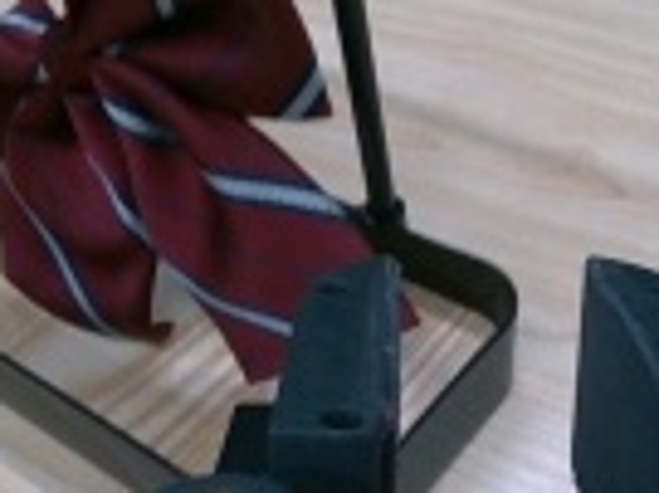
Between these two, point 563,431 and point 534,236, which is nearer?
point 563,431

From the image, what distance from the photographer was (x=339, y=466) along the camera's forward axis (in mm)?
76

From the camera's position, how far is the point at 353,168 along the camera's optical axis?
0.369m

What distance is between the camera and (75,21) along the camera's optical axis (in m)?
0.246

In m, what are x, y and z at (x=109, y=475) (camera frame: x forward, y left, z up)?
(0.285, 0.058, -0.062)

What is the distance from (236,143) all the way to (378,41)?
7.70 inches

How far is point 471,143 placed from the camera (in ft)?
1.212

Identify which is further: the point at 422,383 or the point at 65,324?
the point at 65,324

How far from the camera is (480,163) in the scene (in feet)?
1.186

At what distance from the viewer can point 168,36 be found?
238 mm

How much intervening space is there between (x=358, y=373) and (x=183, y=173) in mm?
176

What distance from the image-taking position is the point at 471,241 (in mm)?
334

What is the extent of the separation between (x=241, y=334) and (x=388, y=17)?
0.680 ft

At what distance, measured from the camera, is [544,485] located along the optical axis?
10.41 inches

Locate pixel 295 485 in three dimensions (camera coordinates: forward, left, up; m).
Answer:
(0.077, 0.002, -0.017)

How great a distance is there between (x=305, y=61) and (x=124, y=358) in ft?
0.388

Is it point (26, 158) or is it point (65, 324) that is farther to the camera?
point (65, 324)

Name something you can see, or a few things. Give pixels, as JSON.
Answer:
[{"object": "dark red striped bow tie", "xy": [124, 143]}]
